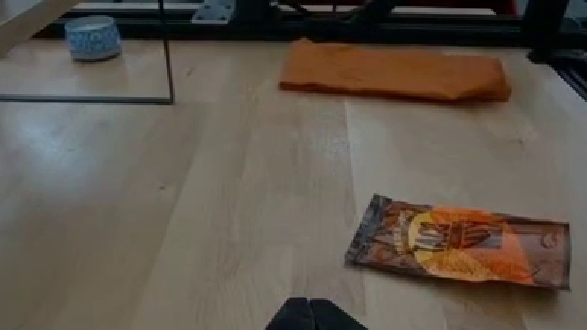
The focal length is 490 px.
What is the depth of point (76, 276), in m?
0.298
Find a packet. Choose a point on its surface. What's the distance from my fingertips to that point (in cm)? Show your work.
Where the fingertips would meet: pixel (313, 323), depth ≈ 11.0 cm
Packet: pixel (418, 239), depth ≈ 31.6 cm
Ahead = object depth − fingertip depth = 31.6 − 11.0 = 20.6 cm
Right of the fingertips ≈ 8.7 cm
Down from the fingertips ≈ -1.8 cm
Total distance = √(ahead² + right² + down²) = √(20.6² + 8.7² + (-1.8)²) = 22.4 cm
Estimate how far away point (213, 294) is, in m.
0.285
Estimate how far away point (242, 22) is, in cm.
63.3
